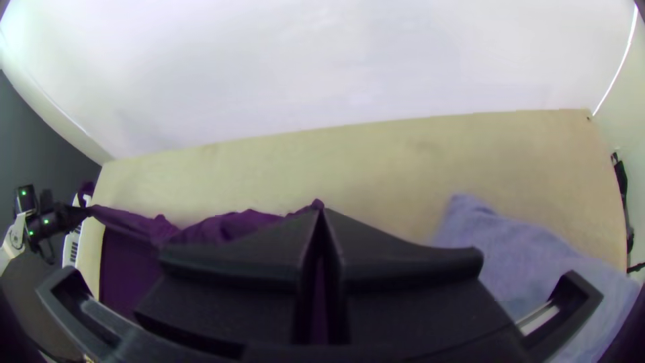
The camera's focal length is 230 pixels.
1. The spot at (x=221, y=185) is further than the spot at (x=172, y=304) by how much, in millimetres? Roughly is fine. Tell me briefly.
The spot at (x=221, y=185) is 258 millimetres farther back.
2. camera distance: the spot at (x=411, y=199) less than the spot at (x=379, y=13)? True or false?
true
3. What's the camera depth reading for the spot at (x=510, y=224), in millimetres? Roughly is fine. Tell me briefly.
It's about 132 millimetres away.
